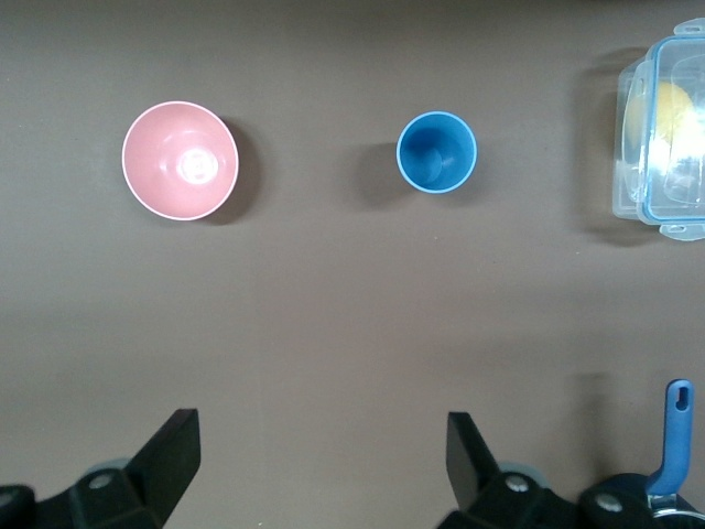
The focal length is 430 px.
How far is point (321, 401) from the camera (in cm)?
58.4
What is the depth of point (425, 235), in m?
0.556
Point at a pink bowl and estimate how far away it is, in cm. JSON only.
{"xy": [180, 151], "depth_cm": 52.7}
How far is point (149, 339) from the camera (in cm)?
57.3
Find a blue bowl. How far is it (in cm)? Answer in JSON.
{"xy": [436, 146], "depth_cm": 52.4}
